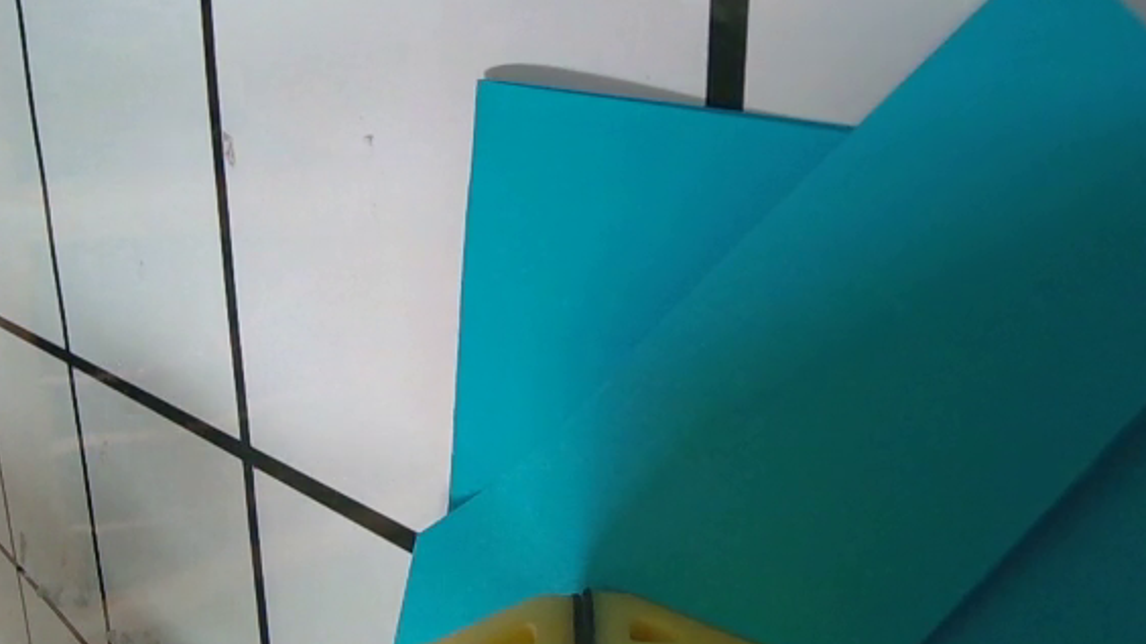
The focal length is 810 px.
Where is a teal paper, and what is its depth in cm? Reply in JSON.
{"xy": [899, 372], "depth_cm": 6.5}
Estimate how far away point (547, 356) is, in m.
0.092
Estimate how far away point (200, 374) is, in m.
0.159
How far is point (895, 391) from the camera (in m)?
0.065
